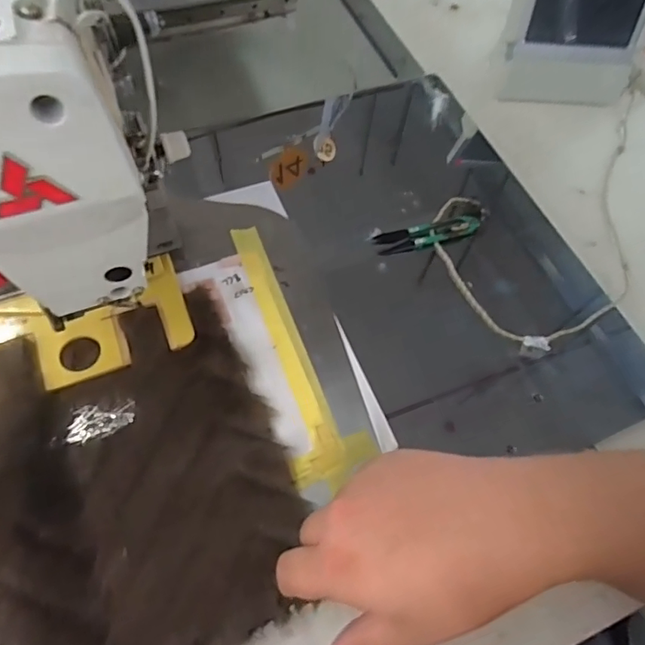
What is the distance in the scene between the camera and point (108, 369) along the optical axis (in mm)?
405

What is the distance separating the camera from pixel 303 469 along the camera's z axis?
0.39 m

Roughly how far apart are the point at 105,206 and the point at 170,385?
174 mm

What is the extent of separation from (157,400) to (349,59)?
49.1 centimetres

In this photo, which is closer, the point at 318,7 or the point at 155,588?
the point at 155,588

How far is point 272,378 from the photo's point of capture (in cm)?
42.1

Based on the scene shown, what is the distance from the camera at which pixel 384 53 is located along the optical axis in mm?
672

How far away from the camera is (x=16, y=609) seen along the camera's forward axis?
321mm

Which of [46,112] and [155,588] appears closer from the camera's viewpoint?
[46,112]

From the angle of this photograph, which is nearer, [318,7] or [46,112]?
[46,112]

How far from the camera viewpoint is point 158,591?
331mm

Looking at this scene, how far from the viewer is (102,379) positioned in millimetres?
402

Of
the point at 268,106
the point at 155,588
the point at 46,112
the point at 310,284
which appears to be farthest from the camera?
the point at 268,106

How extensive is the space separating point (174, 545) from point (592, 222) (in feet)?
1.64

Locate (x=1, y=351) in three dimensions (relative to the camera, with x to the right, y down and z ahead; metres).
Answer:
(-0.257, 0.023, 0.398)

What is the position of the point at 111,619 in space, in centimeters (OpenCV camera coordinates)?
(-13.7, 19.2, 32.3)

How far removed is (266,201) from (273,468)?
0.27 metres

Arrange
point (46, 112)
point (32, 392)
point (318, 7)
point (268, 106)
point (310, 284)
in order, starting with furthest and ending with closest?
point (318, 7)
point (268, 106)
point (310, 284)
point (32, 392)
point (46, 112)

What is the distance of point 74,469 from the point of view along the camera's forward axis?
0.36 metres

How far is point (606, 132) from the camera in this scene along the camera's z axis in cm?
61.8

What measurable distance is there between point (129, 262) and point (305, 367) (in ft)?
0.55

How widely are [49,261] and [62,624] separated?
23.1 centimetres

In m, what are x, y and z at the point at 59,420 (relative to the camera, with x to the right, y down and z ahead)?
(-0.201, 0.075, 0.381)
